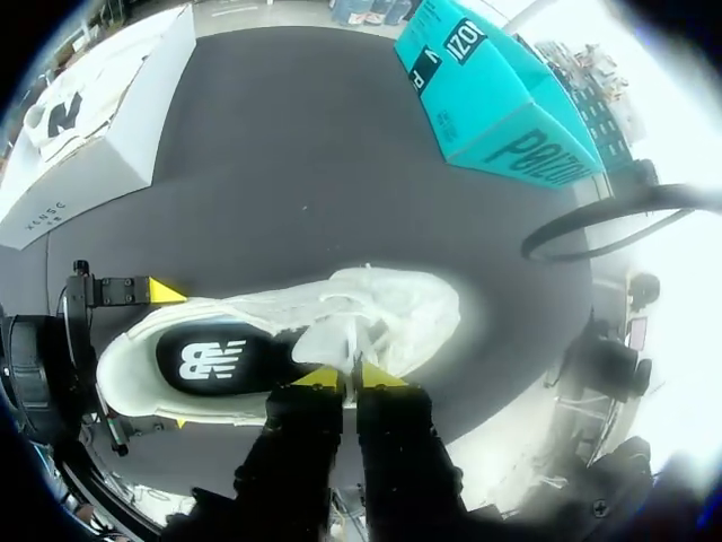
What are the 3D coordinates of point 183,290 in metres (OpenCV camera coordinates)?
(-0.160, 0.017, 0.182)

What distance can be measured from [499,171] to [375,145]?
0.210 m

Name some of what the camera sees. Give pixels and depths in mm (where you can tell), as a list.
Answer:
- dark insole (216,359): 153 mm
- thin white shoe tongue (340,337)

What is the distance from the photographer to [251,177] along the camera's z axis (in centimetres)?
20.9

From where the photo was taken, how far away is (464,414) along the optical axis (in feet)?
0.865

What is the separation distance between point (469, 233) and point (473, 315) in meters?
0.107

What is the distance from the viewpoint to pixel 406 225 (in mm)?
255

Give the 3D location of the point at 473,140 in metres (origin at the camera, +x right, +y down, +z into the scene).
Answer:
(0.140, -0.154, 0.222)

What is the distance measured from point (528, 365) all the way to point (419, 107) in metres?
0.460

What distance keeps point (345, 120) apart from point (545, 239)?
41.8 centimetres

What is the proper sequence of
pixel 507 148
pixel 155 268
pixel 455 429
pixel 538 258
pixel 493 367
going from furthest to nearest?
pixel 538 258
pixel 493 367
pixel 455 429
pixel 507 148
pixel 155 268

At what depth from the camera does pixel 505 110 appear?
0.531 feet

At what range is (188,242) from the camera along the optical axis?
7.35 inches

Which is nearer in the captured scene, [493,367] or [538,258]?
[493,367]

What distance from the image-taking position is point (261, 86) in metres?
0.216

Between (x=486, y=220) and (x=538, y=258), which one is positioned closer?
(x=486, y=220)

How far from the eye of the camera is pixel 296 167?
0.223 meters

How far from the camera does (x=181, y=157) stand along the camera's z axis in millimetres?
185
